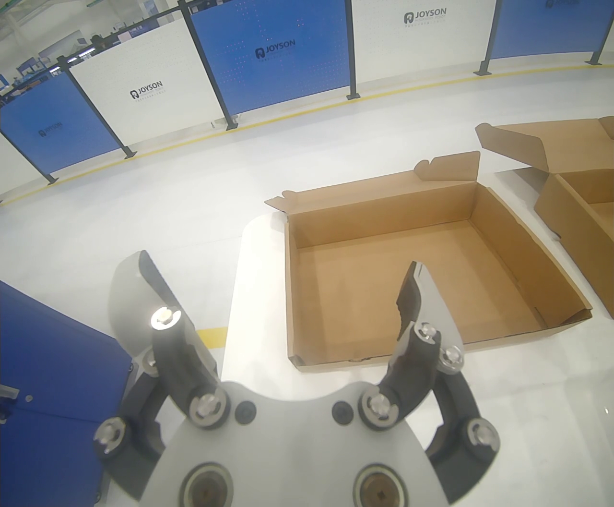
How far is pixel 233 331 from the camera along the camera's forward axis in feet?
1.137

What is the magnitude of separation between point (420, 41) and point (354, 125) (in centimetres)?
117.4

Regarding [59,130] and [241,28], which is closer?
[241,28]

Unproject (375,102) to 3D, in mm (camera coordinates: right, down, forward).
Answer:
(855, -1657, 2467)

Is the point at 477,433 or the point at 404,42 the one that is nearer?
the point at 477,433

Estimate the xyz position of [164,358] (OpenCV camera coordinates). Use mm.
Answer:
(-43, 34, 73)

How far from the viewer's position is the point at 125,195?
2.331 m

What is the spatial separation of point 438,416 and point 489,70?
3.769 metres

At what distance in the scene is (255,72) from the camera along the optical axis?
242.5 cm

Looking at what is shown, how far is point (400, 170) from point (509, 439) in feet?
5.692

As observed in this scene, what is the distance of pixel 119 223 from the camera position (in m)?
2.014

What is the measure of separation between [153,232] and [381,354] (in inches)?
79.23

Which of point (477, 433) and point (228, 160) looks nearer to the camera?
point (477, 433)

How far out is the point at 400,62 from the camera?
2377 mm

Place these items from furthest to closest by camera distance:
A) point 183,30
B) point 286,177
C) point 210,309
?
point 183,30 → point 286,177 → point 210,309

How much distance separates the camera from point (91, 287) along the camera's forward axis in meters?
1.548

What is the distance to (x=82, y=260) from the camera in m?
1.773

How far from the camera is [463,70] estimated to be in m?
2.471

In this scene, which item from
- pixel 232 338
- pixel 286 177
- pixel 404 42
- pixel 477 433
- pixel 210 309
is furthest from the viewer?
pixel 404 42

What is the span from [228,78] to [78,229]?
7.204 feet

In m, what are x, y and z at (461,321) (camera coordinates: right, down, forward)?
(0.210, 0.087, 0.286)

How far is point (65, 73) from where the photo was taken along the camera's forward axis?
2197mm

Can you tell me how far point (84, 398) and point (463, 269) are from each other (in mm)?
1351
